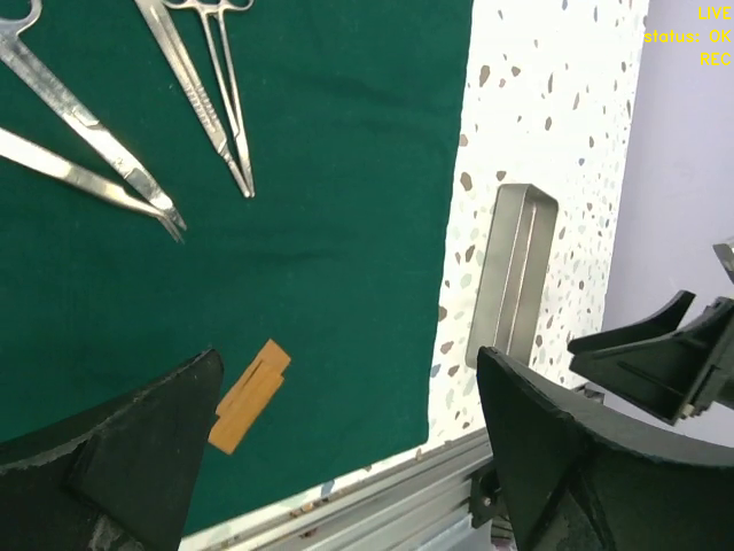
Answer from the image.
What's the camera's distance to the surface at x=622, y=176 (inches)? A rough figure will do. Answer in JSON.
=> {"result_in": 28}
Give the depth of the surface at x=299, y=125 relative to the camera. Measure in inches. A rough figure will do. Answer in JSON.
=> {"result_in": 11}
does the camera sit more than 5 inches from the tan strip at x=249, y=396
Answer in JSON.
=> {"result": true}
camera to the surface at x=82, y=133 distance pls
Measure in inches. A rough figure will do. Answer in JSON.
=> {"result_in": 8}
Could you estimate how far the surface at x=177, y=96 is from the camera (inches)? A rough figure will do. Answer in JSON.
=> {"result_in": 9}
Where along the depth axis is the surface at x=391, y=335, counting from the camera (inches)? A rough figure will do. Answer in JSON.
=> {"result_in": 15}
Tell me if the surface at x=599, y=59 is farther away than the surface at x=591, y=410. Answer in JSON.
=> {"result": true}
